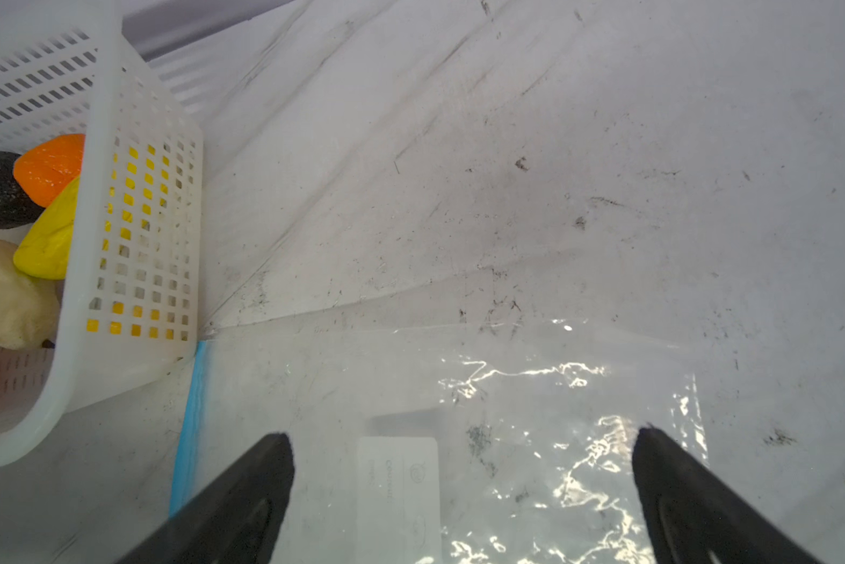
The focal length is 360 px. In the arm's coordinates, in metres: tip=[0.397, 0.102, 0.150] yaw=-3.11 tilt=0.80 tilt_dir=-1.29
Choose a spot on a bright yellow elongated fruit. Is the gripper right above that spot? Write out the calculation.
Bright yellow elongated fruit: pixel (43, 251)
Spot straight below the gripper: (507, 401)
Gap right in the picture ≈ -0.320 m
Gap up in the picture ≈ 0.093 m
Picture right, in the arm's axes = (cos(yaw), sin(yaw)) = (cos(-3.11), sin(-3.11)) = (-1.000, -0.032)
Picture up, in the arm's axes = (-sin(yaw), cos(yaw)) = (0.032, -1.000)
Move = gap right * picture right + gap up * picture up = -0.320 * (-1.000, -0.032) + 0.093 * (0.032, -1.000) = (0.323, -0.083) m
Target = tip + move = (0.397, 0.102) + (0.323, -0.083) = (0.720, 0.019) m
Length of the move = sqrt(0.323^2 + (-0.083)^2) = 0.333 m
Lined up (within 0.02 m)? 0.333 >= 0.02, so no
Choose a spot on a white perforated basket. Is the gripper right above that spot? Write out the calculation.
White perforated basket: pixel (47, 74)
Spot straight below the gripper: (507, 401)
Gap right in the picture ≈ -0.317 m
Gap up in the picture ≈ 0.210 m
Picture right, in the arm's axes = (cos(yaw), sin(yaw)) = (cos(-3.11), sin(-3.11)) = (-1.000, -0.032)
Picture up, in the arm's axes = (-sin(yaw), cos(yaw)) = (0.032, -1.000)
Move = gap right * picture right + gap up * picture up = -0.317 * (-1.000, -0.032) + 0.210 * (0.032, -1.000) = (0.324, -0.200) m
Target = tip + move = (0.397, 0.102) + (0.324, -0.200) = (0.721, -0.098) m
Length of the move = sqrt(0.324^2 + (-0.200)^2) = 0.381 m
Lined up (within 0.02 m)? 0.381 >= 0.02, so no
